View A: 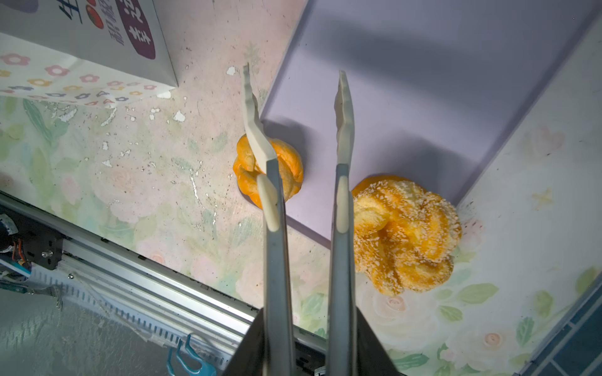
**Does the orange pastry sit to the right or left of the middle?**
right

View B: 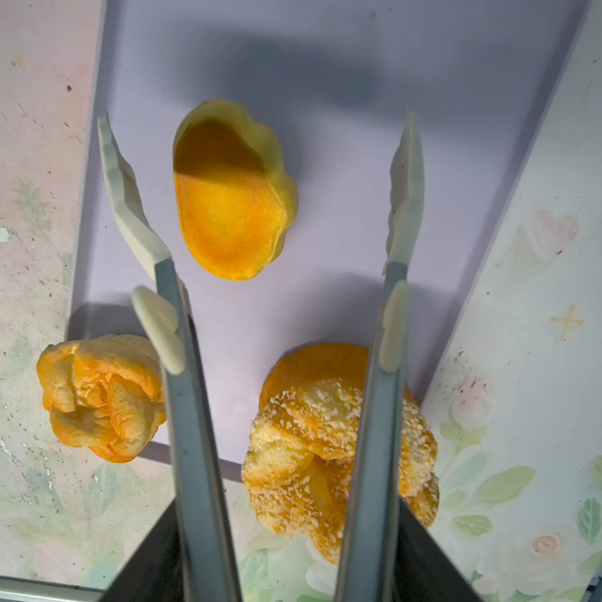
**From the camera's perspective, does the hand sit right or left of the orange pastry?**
right

